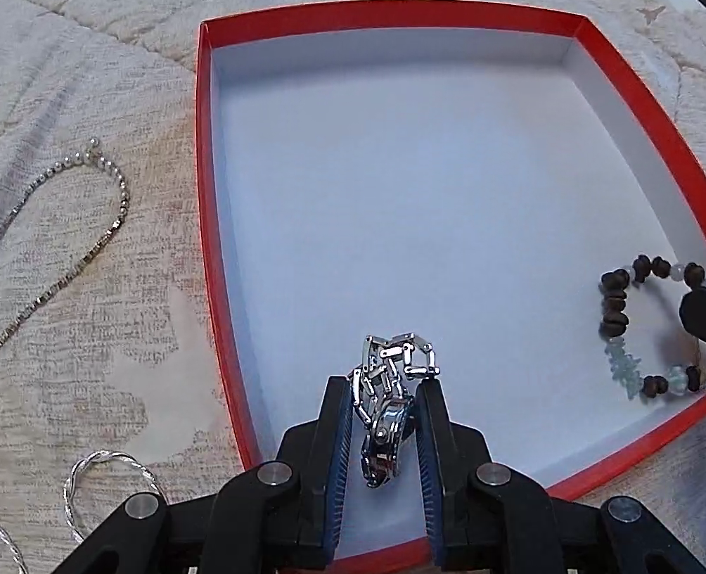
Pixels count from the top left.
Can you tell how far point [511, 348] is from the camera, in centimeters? 14.9 cm
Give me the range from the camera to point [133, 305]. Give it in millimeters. 141 mm
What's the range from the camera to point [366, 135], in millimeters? 182 mm
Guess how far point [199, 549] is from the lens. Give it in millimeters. 66 mm
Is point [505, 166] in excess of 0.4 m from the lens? no
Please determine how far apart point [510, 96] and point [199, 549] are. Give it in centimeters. 23.1 cm
